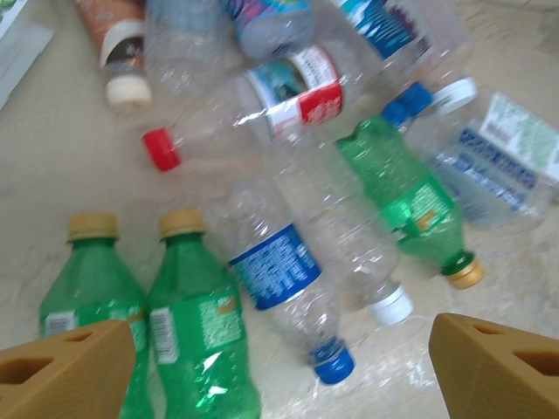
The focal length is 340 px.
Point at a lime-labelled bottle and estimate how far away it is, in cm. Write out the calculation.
Location: (420, 211)
Edges: (355, 131), (473, 284)
Size in the image = sqrt((473 - 355)^2 + (284 - 131)^2) = 193 px
Real size ≈ 15.7 cm
Depth = focal length * real size / size in the image = 340 * 15.7 / 193 = 27.7 cm
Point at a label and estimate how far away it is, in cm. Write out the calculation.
Location: (278, 268)
Edges: (246, 288), (309, 249)
Size in the image = sqrt((309 - 246)^2 + (288 - 249)^2) = 74 px
Real size ≈ 5.0 cm
Depth = focal length * real size / size in the image = 340 * 5.0 / 74 = 23.0 cm
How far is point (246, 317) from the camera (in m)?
0.269
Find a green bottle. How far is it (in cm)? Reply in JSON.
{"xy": [96, 288], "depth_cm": 20.0}
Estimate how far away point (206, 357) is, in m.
0.201
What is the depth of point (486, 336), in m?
0.075
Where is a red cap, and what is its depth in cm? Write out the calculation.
Location: (158, 140)
Edges: (152, 130), (172, 169)
Size in the image = sqrt((172 - 152)^2 + (169 - 130)^2) = 44 px
Real size ≈ 3.1 cm
Depth = focal length * real size / size in the image = 340 * 3.1 / 44 = 24.0 cm
